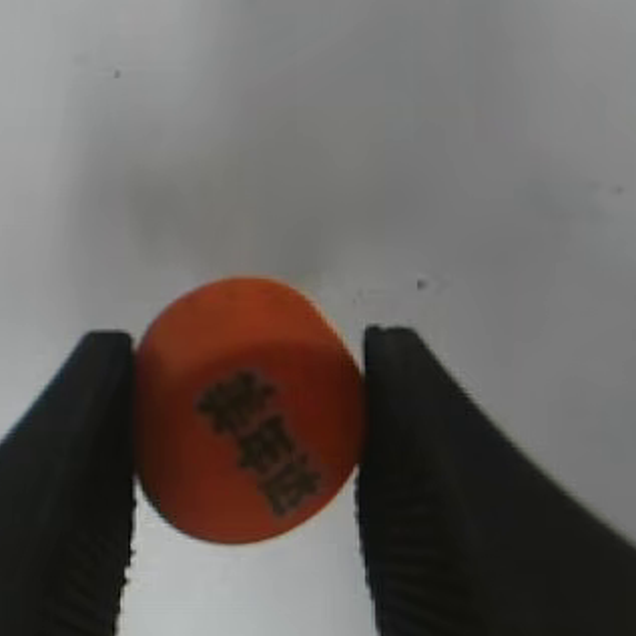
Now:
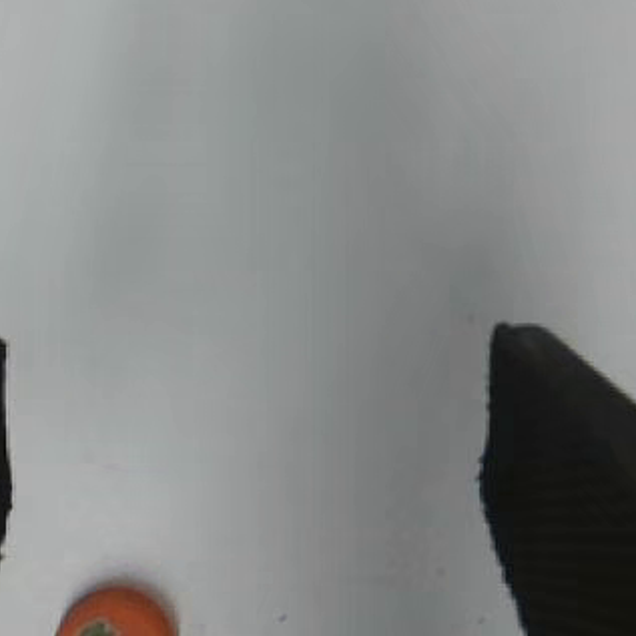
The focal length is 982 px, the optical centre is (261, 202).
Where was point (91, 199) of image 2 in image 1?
out of view
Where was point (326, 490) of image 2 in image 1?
[520, 57]
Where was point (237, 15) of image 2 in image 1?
out of view
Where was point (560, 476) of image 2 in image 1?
on the gripper
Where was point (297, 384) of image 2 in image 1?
out of view
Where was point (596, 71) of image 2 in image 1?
out of view
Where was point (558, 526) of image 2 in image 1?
on the gripper
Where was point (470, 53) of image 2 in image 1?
out of view
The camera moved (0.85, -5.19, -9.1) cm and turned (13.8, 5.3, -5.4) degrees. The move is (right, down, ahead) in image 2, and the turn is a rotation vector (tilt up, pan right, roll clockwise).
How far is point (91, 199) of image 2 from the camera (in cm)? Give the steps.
In image 1: out of view, so can't triangulate
Depth by eye ≈ 24.0 cm
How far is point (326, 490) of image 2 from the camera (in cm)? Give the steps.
In image 1: (520, 57)
Lens distortion: small
Corrected for the turn = (520, 57) rotated by (-13.8, -5.3, 5.4) degrees = (425, 315)
Parallax in y = 315 − 490 = -175 px
Pixels from centre = 315 − 202 = 113 px
Depth = (focal length × move down − pixels from centre × move ahead) / parallax = (982 × (-5.19) − 113 × (-9.1)) / (-175) = (-5096.58 − (-1028.3)) / (-175) = -4068.28 / (-175) = 23.2 cm
